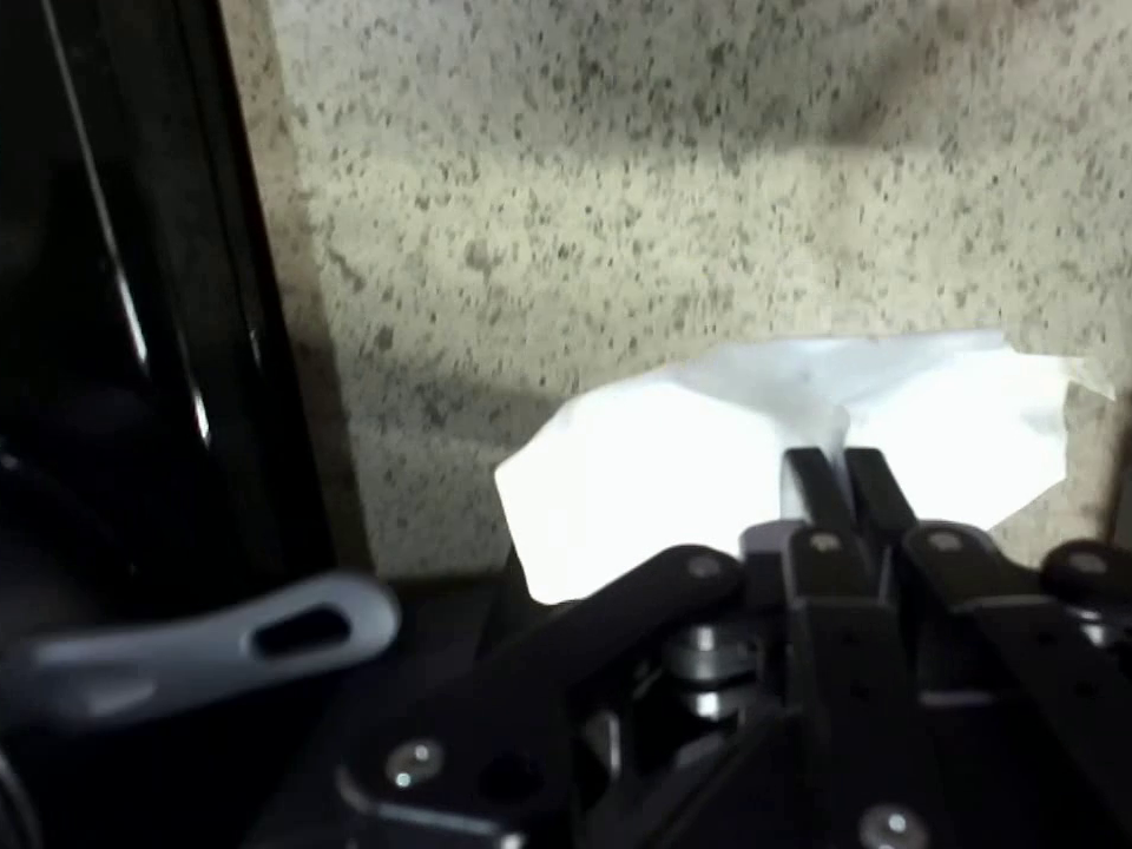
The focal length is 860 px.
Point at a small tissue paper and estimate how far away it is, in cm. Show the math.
Position in the image: (645, 484)
Edge pixels: (499, 497), (1067, 401)
Span in pixels = √((1067 - 499)² + (497 - 401)²) = 576 px
Actual span ≈ 13.2 cm
Depth = focal length · actual span / span in pixels = 860 · 13.2 / 576 = 19.7 cm
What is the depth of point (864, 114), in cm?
32.2
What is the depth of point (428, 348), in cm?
37.3
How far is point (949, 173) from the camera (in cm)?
32.7
